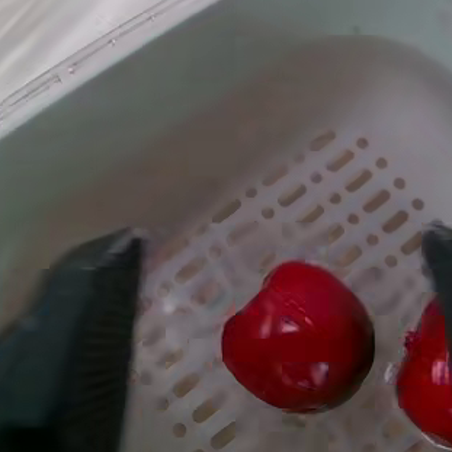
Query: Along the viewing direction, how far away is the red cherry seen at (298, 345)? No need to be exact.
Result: 12 centimetres
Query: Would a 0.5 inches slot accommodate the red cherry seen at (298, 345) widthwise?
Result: Nope
